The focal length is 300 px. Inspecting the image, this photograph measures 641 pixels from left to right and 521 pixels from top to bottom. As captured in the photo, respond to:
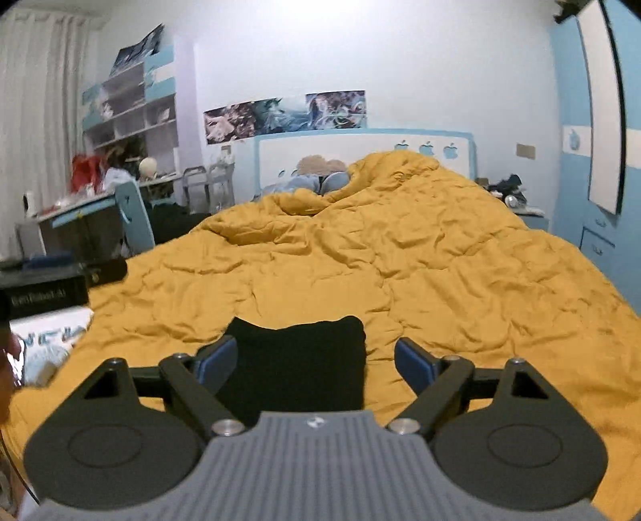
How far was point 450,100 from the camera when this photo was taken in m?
1.738

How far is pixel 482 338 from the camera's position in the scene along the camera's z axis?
0.471 m

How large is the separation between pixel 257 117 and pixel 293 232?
1.497 m

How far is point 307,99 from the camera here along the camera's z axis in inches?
76.39

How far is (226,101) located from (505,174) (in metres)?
2.226

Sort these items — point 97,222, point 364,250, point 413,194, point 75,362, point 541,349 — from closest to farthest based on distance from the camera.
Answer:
1. point 541,349
2. point 75,362
3. point 364,250
4. point 413,194
5. point 97,222

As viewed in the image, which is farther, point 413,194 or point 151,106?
point 151,106

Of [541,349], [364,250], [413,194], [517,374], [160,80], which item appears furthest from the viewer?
[160,80]

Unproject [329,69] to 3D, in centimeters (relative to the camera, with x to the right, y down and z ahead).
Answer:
(8.6, -144.9, 181.8)

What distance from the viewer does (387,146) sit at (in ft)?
6.344

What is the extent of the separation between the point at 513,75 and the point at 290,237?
2.110 meters

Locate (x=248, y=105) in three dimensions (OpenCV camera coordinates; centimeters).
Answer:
(-52.6, -126.8, 202.3)

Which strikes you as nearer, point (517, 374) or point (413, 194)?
point (517, 374)

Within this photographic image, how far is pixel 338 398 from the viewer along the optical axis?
1.164ft

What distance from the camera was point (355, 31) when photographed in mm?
1653

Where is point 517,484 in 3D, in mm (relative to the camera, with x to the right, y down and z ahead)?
(35, 37, 33)

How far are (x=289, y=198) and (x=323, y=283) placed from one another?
70.3cm

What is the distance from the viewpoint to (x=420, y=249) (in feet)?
2.660

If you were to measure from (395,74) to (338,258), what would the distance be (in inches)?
66.09

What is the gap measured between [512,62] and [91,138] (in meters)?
3.734

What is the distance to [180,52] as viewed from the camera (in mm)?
1699

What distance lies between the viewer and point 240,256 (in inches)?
36.64

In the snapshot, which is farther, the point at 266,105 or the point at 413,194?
the point at 266,105
